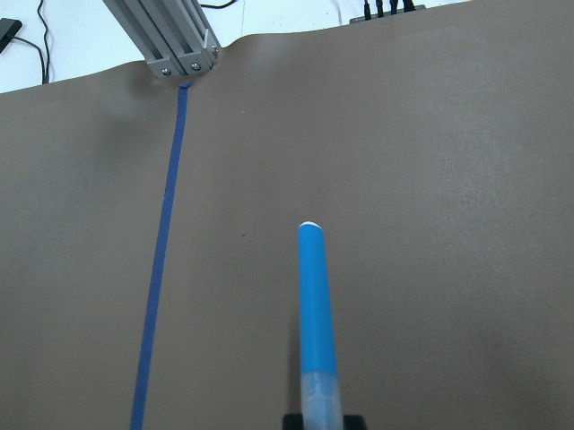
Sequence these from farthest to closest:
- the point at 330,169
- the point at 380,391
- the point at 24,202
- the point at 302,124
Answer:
the point at 24,202, the point at 302,124, the point at 330,169, the point at 380,391

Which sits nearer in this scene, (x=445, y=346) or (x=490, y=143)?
(x=445, y=346)

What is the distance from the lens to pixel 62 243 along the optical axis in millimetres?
379

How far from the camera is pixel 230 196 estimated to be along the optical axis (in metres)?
0.353

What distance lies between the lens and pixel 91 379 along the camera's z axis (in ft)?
1.033

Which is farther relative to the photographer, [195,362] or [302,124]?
[302,124]

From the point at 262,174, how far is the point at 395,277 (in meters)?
0.141

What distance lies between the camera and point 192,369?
0.298 meters

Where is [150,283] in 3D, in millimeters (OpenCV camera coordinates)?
(-112, 57, 337)

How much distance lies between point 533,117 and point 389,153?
109mm

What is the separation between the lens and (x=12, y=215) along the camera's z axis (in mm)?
410

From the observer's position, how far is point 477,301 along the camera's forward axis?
270 millimetres

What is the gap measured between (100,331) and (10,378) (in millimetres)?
84

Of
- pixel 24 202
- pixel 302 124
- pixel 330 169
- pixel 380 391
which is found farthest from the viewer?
pixel 24 202

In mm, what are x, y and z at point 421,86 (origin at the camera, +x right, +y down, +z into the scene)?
(114, -108, 351)

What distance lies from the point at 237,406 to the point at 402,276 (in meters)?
0.143

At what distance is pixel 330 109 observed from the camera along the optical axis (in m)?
0.365

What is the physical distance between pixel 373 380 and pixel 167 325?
0.518ft

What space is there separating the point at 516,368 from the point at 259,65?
333 mm

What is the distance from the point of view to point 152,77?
0.439m

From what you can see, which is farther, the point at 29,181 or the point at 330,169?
the point at 29,181

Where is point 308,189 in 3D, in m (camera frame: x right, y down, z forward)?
(0.017, -0.020, 0.337)

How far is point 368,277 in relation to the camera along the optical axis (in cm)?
29.4
